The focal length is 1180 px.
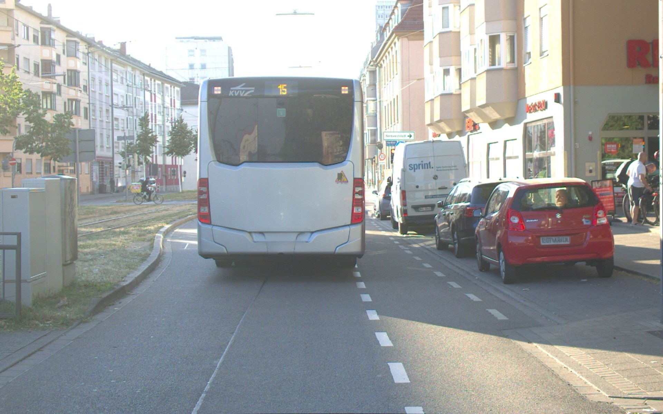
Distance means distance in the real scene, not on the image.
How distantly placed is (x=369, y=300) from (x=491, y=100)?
92.7ft

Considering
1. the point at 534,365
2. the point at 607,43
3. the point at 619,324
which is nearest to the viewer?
the point at 534,365

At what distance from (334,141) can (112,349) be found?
737 cm

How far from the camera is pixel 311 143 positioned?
17.3 m

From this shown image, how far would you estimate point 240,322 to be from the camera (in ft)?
41.7

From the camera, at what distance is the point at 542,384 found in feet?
29.2

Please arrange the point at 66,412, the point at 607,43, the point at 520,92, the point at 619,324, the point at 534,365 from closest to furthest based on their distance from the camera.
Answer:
1. the point at 66,412
2. the point at 534,365
3. the point at 619,324
4. the point at 607,43
5. the point at 520,92

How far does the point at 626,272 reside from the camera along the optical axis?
17.8 metres

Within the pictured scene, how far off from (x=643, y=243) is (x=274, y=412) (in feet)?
53.2

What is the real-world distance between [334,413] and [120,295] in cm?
715

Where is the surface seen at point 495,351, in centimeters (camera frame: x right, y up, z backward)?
(149, -133, -1060)

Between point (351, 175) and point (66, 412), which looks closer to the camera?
point (66, 412)

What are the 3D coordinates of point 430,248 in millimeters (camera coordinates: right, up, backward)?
(2235, -1014, -26221)

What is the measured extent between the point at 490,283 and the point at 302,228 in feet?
9.66

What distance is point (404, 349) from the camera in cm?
1078

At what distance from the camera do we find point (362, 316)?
1335 centimetres

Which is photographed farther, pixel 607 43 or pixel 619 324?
pixel 607 43

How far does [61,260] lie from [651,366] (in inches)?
290

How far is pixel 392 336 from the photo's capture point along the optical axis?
38.4 ft

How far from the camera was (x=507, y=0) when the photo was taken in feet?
134

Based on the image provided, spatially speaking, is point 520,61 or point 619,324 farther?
point 520,61

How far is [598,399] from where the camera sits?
8.36 meters

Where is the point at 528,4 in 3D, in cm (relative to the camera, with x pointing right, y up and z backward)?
(684, 676, -4052)
